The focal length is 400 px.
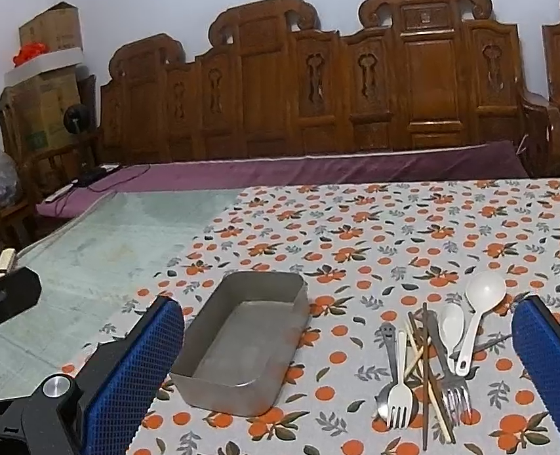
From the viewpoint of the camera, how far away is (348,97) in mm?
1517

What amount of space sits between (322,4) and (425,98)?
58.3cm

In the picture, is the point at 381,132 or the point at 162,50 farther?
the point at 162,50

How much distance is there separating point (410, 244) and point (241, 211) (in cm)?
41.0

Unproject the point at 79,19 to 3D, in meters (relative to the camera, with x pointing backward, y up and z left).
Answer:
(-2.022, 1.204, 1.292)

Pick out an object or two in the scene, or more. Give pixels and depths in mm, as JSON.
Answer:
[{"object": "grey metal tray", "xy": [246, 347], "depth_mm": 512}]

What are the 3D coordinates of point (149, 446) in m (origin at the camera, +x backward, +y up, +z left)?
(-0.388, -0.243, 0.154)

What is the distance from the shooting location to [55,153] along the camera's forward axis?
6.068 feet

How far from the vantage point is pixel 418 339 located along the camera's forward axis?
0.46 metres

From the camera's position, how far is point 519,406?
32.8 centimetres

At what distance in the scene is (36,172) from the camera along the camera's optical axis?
71.65 inches

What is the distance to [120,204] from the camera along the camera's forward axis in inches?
44.92

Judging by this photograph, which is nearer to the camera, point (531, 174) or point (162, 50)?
point (531, 174)

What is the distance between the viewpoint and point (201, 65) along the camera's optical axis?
1.77 metres

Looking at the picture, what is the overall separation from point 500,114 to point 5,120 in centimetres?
248.9

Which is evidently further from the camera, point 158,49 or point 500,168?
point 158,49

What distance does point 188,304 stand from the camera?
0.63 m

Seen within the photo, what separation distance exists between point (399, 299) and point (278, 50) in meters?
1.36
